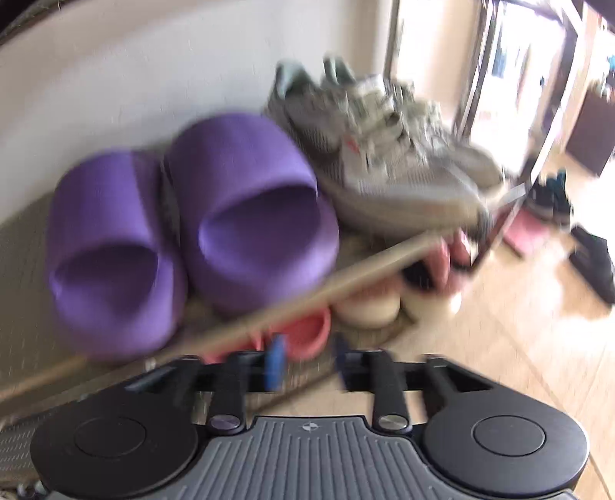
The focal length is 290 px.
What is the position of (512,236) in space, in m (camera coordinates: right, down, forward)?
(0.580, -0.080, 0.673)

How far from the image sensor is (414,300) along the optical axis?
45.5 cm

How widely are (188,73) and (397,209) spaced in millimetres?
332

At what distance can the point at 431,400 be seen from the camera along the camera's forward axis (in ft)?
0.218

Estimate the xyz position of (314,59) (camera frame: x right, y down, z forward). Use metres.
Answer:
(0.001, -0.330, 0.367)

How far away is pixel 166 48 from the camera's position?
0.249 m

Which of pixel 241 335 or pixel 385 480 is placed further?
pixel 241 335

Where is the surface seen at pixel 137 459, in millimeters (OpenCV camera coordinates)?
(-34, 38, 36)

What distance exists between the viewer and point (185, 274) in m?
0.186

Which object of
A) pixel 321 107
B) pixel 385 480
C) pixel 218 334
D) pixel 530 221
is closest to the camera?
pixel 385 480

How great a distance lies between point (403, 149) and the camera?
234mm

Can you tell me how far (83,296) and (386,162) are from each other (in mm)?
263

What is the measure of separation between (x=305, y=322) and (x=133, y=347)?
294 mm

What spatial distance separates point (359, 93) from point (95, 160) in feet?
0.779

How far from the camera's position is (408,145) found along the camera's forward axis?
237 mm

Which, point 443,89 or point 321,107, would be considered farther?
point 443,89

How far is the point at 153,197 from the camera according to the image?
17.8cm

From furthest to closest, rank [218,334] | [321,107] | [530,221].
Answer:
1. [530,221]
2. [321,107]
3. [218,334]

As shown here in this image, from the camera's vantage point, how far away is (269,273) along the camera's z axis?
0.181m

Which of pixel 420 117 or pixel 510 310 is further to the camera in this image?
pixel 510 310

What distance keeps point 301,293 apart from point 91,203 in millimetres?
166

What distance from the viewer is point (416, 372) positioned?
8.0 cm

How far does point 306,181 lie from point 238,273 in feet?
0.264
